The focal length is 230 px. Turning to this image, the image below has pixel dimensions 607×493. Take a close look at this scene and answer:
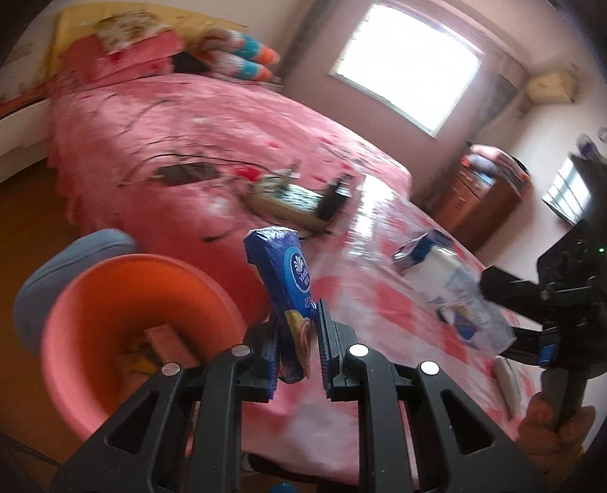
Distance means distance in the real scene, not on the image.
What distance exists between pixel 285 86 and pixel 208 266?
2.99 m

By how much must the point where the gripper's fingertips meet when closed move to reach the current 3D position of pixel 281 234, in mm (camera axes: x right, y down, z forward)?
(-8, -40, -33)

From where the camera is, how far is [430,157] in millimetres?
2235

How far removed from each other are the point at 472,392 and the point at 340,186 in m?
0.39

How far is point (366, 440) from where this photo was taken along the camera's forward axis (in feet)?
0.14

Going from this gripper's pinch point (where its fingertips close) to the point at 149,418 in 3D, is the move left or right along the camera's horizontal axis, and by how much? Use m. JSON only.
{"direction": "left", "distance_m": 0.045}

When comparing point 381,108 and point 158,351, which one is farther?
point 381,108

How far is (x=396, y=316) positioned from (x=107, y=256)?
14.62 inches

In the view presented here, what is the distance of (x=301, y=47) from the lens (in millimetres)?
2062

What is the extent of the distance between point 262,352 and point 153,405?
44mm

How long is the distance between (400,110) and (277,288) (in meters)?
2.83

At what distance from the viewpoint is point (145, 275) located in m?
0.22

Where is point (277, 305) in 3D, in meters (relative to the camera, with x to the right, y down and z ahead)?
(-0.009, 0.023, 0.090)

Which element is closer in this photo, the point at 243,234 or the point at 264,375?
the point at 264,375

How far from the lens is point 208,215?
1.133ft

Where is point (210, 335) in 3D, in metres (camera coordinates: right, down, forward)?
(-0.112, 0.109, 0.262)

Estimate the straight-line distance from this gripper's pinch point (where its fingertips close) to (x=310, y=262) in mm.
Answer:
228

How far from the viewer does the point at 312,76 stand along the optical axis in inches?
90.21

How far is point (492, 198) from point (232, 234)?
5.912 feet

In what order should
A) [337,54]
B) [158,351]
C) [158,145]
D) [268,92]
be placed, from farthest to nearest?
[337,54]
[268,92]
[158,145]
[158,351]

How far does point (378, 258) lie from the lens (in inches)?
11.42

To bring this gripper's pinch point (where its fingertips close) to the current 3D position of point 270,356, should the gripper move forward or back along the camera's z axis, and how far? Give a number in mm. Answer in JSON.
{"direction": "back", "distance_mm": 54}

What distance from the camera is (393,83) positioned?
81.72 inches

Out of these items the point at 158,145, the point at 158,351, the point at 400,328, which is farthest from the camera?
the point at 158,145

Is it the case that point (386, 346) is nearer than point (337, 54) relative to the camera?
Yes

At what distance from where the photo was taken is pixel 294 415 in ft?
0.38

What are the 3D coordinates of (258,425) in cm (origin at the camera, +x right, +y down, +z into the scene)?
(-2.6, 10.8, 11.0)
